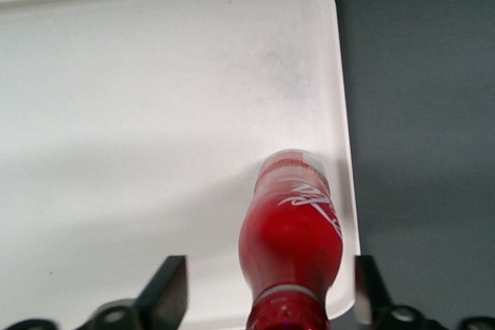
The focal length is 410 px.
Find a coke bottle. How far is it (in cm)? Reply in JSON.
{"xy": [293, 271], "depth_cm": 15.7}
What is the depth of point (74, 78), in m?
0.287
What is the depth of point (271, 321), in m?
0.129
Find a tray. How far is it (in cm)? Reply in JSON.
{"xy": [139, 122], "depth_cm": 29.3}
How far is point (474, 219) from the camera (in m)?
0.313
